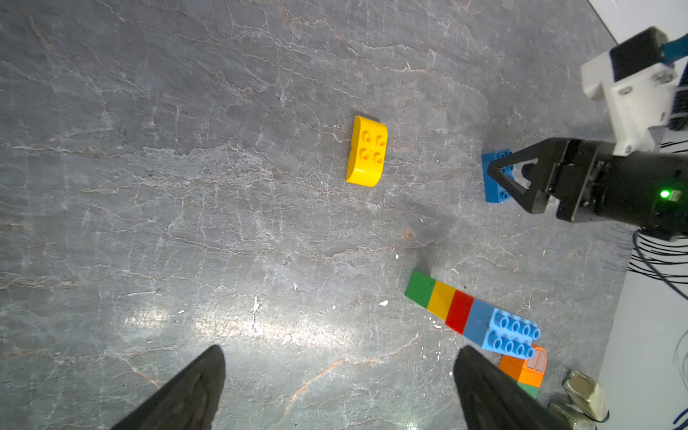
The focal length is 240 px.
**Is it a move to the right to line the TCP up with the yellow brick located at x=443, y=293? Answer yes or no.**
yes

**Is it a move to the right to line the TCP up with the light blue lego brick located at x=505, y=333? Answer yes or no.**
yes

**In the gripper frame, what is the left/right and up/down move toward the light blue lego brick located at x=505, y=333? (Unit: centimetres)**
right 13.4 centimetres / down 7.8 centimetres

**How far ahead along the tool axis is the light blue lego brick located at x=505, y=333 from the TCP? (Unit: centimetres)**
7.2 centimetres

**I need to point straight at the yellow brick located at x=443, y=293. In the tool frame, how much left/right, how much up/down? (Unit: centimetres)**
right 10.6 centimetres / down 9.0 centimetres

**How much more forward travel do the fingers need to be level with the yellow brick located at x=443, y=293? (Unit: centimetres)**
12.7 centimetres

